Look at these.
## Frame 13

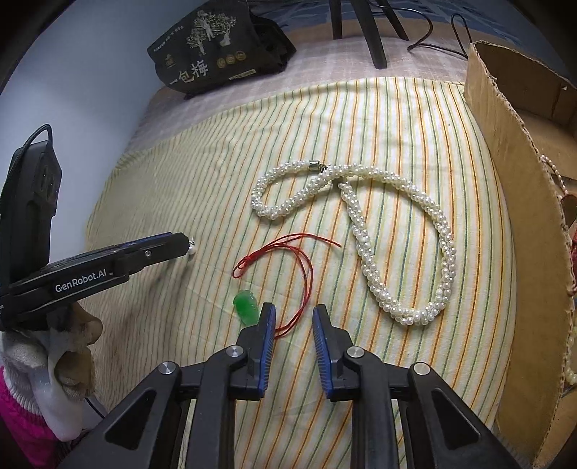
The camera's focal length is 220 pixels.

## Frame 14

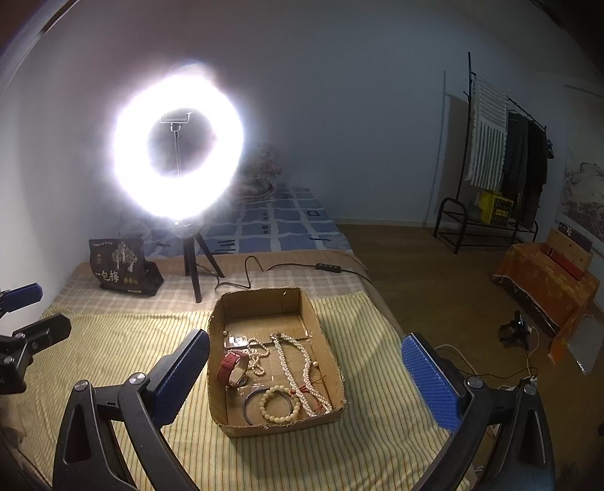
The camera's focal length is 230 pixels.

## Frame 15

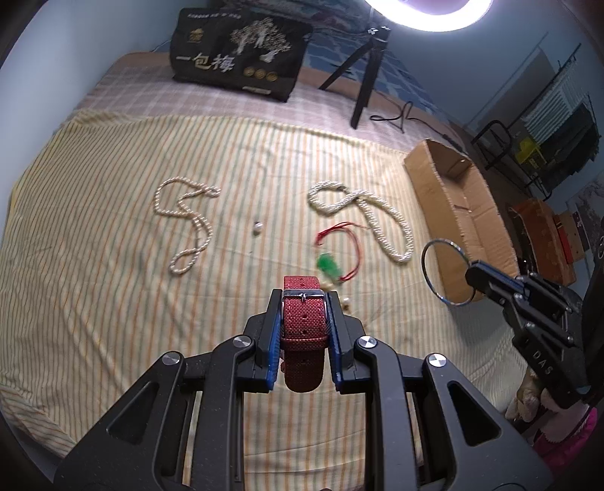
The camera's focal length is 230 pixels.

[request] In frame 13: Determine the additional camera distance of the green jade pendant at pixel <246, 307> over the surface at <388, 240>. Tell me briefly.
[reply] By about 0.021m.
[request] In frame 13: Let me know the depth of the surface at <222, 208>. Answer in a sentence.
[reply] The surface at <222, 208> sits about 0.180m away.
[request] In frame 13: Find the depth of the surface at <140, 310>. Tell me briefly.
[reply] 0.198m or so.
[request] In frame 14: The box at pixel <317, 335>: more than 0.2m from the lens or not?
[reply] Yes
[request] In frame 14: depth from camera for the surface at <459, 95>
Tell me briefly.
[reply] Approximately 1.367m.
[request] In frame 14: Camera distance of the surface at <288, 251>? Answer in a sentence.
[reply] I'd estimate 0.727m.
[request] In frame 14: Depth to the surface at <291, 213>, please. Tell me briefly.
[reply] 1.121m, roughly.
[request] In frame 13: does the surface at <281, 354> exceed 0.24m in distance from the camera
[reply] No
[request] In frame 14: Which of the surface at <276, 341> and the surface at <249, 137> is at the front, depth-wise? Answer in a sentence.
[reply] The surface at <276, 341> is closer.
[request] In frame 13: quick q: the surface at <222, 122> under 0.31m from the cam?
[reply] Yes
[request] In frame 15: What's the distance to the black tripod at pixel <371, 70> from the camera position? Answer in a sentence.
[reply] It's about 0.313m away.
